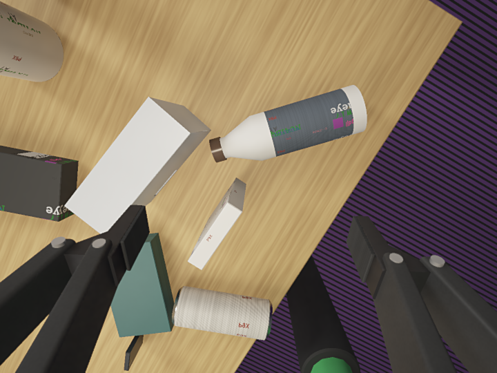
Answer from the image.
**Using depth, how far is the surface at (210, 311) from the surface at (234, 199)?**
~0.184 m

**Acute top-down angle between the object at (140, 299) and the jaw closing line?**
~79 deg

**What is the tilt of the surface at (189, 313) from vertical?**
~73 deg

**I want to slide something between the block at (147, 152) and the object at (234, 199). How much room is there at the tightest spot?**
~0.066 m

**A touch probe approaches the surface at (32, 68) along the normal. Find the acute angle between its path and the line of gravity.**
~90 deg

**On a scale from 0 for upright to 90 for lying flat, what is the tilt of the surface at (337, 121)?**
~77 deg

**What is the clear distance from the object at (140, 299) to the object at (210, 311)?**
~0.006 m

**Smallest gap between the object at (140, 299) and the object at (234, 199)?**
~0.075 m

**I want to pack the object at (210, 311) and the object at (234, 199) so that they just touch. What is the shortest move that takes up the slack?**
~0.091 m

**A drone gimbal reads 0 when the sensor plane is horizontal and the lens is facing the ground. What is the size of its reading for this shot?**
~12 deg

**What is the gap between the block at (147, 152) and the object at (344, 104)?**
~0.008 m

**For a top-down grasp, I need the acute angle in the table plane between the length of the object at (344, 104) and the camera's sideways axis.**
~16 deg

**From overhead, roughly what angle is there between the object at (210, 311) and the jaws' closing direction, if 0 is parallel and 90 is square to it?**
~7 deg

